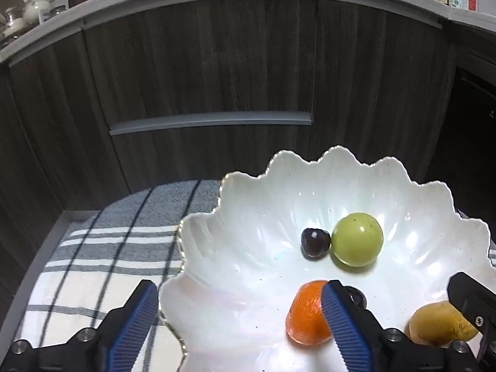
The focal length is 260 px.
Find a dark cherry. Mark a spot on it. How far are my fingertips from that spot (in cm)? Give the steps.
Where the fingertips would meet: at (238, 283), depth ≈ 13.1 cm
Dark cherry: at (311, 242), depth ≈ 22.3 cm
Forward = object depth - fingertip depth = 22.3 - 13.1 = 9.2 cm
Right of the fingertips ≈ 6.5 cm
Down from the fingertips ≈ -1.1 cm
Distance = √(forward² + right² + down²) = √(9.2² + 6.5² + (-1.1)²) = 11.3 cm
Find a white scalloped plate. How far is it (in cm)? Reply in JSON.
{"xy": [225, 307], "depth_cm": 18.9}
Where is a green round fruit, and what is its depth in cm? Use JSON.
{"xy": [357, 239], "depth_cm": 20.0}
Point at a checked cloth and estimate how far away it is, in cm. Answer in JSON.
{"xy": [108, 249], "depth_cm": 26.4}
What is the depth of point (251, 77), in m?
0.569
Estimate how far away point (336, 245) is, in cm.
21.3
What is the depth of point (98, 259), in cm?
25.5
